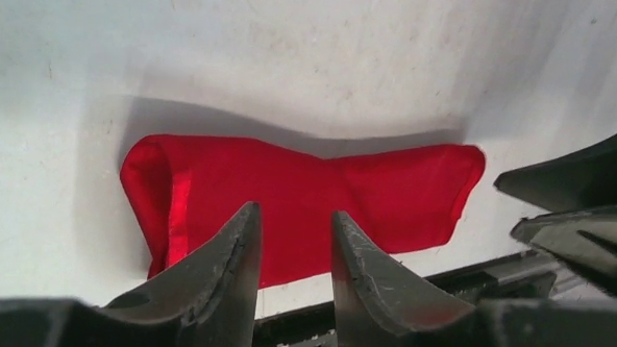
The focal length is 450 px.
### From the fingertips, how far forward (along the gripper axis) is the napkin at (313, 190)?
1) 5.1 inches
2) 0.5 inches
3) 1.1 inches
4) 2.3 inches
4

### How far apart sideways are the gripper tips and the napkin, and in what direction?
Right 0.4 inches

